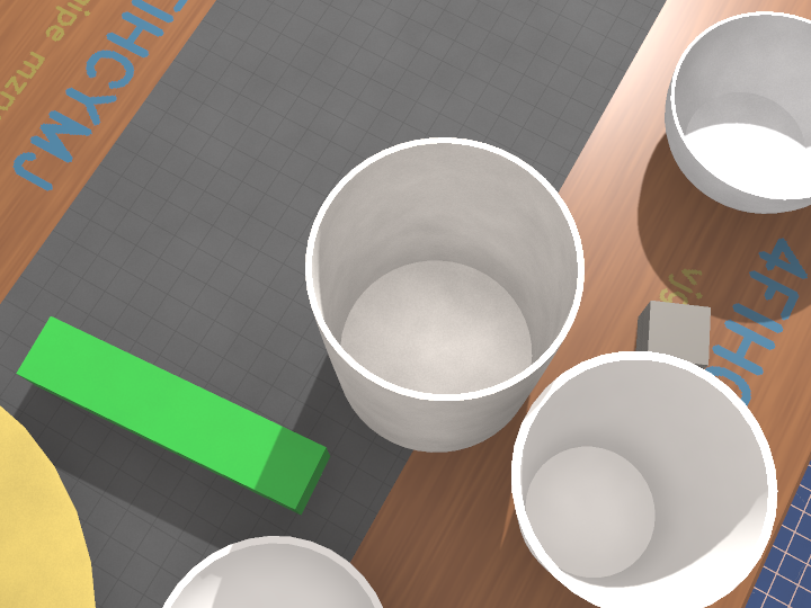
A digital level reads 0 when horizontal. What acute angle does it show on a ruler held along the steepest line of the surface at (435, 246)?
About 89°.
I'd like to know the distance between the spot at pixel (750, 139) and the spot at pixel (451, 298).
About 16.6 centimetres.
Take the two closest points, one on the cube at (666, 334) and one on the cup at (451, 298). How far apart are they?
About 4.4 centimetres.
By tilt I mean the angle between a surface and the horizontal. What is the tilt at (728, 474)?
About 83°.
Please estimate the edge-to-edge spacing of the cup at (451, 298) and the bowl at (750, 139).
About 8.8 centimetres.
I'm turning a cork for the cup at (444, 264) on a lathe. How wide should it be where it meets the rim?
About 9.1 centimetres.
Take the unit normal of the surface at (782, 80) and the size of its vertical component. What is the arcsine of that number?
About 34°.
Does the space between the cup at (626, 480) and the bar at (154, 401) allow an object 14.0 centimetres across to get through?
No.
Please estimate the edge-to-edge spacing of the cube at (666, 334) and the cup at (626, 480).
About 3.3 centimetres.
